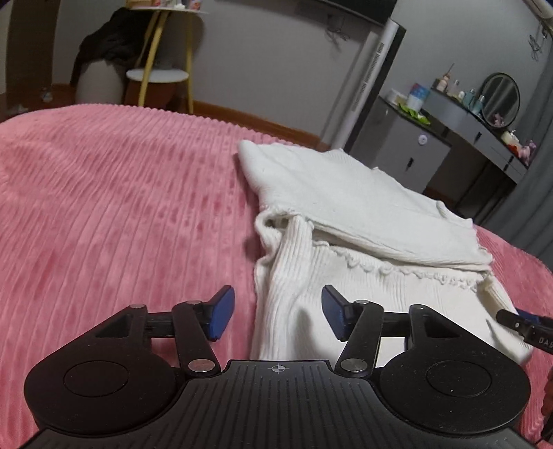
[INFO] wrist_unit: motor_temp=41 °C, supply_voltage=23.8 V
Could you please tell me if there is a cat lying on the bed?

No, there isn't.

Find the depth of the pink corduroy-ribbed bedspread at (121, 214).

Around 20.1 cm.

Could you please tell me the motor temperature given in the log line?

41 °C

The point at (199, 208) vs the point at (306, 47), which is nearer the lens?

The point at (199, 208).

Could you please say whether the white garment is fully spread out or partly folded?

Partly folded.

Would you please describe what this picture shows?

A black gripper is over a bed with a pink ribbed cover and a partly folded white garment on it, with a stool and a dresser with a round mirror in the background.

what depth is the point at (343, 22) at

Around 114.6 cm.

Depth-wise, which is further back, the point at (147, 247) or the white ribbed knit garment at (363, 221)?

The white ribbed knit garment at (363, 221).

